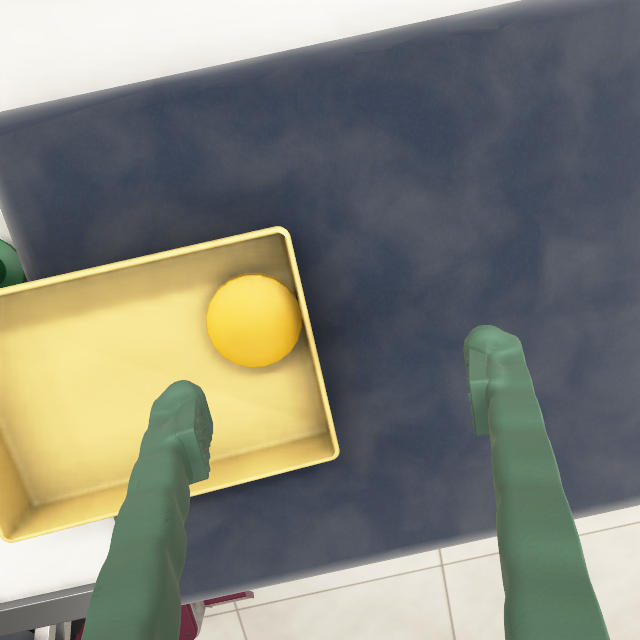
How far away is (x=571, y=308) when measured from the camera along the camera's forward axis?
0.957 ft

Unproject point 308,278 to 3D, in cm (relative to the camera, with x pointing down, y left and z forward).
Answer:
(-2.6, 0.7, 27.8)

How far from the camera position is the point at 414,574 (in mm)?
1286

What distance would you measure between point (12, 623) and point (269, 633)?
1167mm

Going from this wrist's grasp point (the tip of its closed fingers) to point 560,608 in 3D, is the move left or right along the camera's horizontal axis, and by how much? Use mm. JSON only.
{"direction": "right", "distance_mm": 27}

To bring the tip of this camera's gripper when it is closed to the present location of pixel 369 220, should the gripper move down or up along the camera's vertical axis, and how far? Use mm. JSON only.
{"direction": "up", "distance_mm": 84}

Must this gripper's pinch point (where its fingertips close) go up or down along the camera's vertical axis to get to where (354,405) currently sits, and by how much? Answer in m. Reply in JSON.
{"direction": "down", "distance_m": 0.033}

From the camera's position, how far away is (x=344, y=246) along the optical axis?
27.4 cm

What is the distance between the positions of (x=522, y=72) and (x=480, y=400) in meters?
0.219

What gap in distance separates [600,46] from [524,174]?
7.9 cm

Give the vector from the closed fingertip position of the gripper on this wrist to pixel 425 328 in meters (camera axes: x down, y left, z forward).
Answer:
(-0.018, -0.062, 0.118)

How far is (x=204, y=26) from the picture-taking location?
0.896 ft

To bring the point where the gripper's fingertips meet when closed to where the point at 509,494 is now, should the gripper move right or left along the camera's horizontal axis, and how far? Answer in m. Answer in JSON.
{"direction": "right", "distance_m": 0.030}

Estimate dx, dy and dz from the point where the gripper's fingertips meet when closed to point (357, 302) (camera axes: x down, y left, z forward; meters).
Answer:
(-0.035, -0.018, 0.111)

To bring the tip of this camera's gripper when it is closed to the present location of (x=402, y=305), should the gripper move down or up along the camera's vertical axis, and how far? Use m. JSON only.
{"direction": "up", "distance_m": 0.033}

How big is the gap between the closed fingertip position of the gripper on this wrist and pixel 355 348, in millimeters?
120

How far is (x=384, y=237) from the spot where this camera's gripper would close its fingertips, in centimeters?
13.1

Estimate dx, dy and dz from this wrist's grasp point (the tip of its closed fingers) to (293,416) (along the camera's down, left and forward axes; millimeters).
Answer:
(39, 23, 122)

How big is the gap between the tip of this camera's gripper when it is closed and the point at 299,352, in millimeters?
115

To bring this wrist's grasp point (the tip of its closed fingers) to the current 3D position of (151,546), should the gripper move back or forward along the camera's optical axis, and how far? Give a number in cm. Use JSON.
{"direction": "back", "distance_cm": 8.1}
